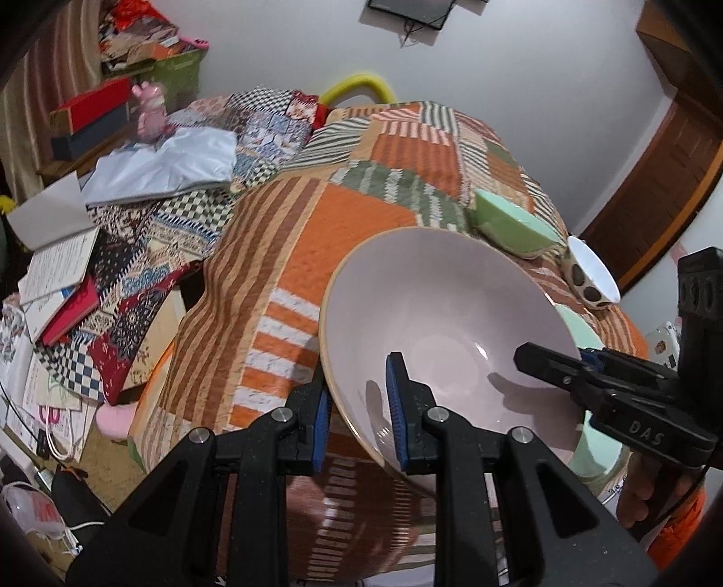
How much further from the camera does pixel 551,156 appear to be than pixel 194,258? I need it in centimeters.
102.9
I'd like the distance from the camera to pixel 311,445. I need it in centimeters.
7.0
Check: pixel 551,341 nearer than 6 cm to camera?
No.
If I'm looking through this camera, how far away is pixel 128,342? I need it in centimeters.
25.6
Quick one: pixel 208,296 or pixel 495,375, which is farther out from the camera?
pixel 208,296
